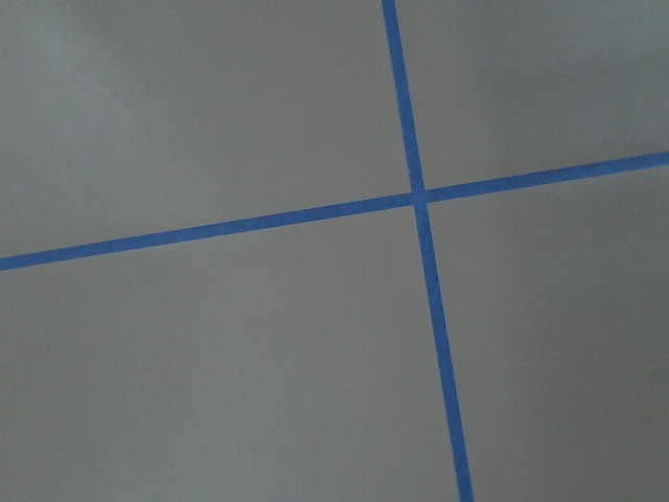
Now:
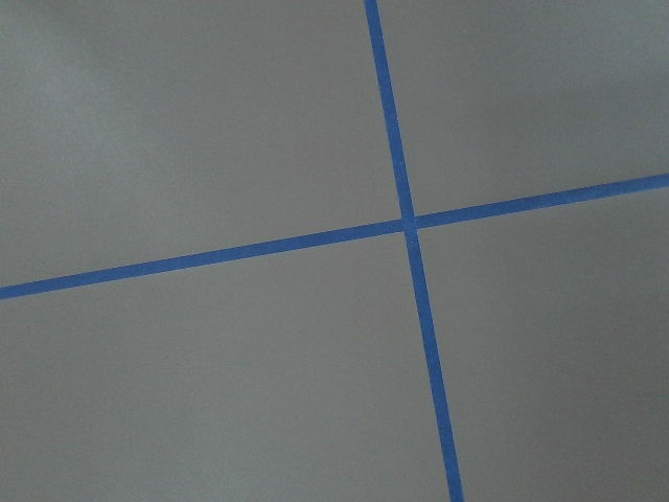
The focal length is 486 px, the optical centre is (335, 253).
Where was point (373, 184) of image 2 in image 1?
[383, 157]
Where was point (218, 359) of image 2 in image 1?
[222, 333]
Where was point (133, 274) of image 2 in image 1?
[134, 246]
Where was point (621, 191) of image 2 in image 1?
[636, 167]
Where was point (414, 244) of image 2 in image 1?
[423, 218]
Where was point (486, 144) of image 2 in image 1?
[499, 117]
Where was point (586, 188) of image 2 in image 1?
[601, 163]
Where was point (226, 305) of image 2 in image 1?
[230, 279]
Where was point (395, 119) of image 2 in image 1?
[406, 90]
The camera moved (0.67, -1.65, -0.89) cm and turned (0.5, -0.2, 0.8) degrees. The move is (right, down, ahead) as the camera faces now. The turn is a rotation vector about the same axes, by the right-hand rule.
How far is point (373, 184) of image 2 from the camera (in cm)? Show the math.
Match in image 1: (383, 157)
Lens distortion: small
Without the rotation = (383, 157) rotated by (-0.5, 0.2, -0.8) degrees = (383, 161)
Disparity in y = 161 − 184 = -23 px
Pixels from centre = 161 − 253 = -92 px
Depth = (focal length × move down − pixels from centre × move ahead) / disparity = (486 × (-1.65) − (-92) × (-0.89)) / (-23) = (-801.9 − 81.88) / (-23) = -883.78 / (-23) = 38.4 cm
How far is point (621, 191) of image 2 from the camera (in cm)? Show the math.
Match in image 1: (636, 167)
Lens distortion: small
Without the rotation = (636, 167) rotated by (-0.5, 0.2, -0.8) degrees = (637, 167)
Disparity in y = 167 − 191 = -24 px
Pixels from centre = 167 − 253 = -86 px
Depth = (focal length × move down − pixels from centre × move ahead) / disparity = (486 × (-1.65) − (-86) × (-0.89)) / (-24) = (-801.9 − 76.54) / (-24) = -878.44 / (-24) = 36.6 cm
